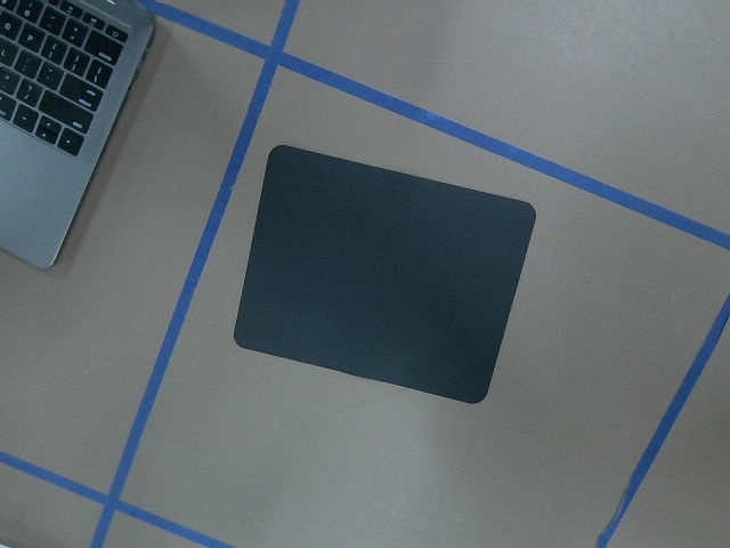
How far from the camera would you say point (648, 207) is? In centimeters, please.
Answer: Approximately 39.5 centimeters.
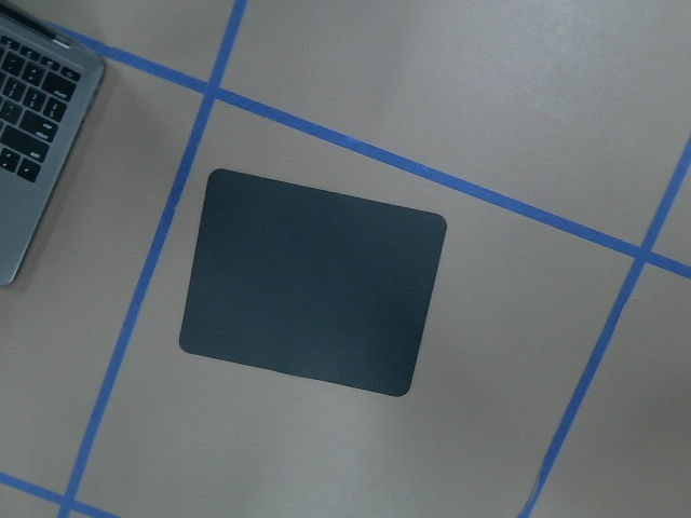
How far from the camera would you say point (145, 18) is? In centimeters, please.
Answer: Approximately 41.6 centimeters.
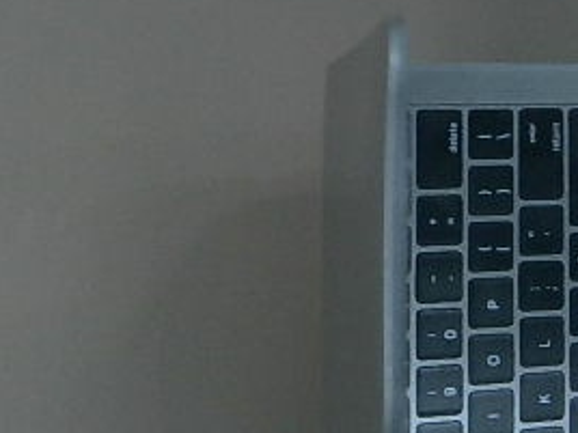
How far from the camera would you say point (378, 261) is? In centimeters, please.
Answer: Approximately 21.9 centimeters.
